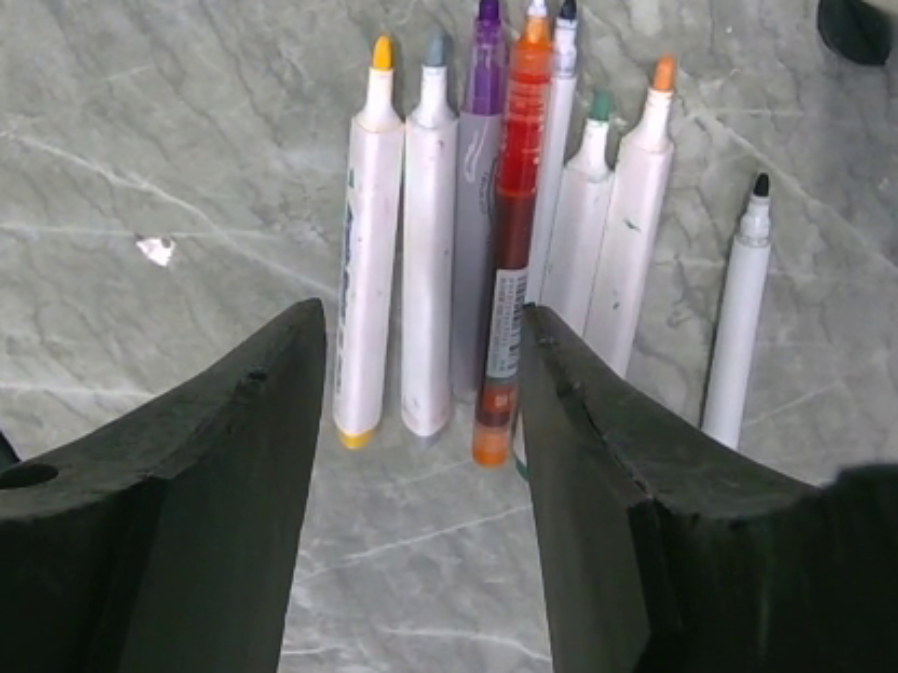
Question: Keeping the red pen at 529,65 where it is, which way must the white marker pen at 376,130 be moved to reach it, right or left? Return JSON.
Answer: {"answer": "right"}

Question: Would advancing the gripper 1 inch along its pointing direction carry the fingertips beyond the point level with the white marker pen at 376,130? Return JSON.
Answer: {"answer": false}

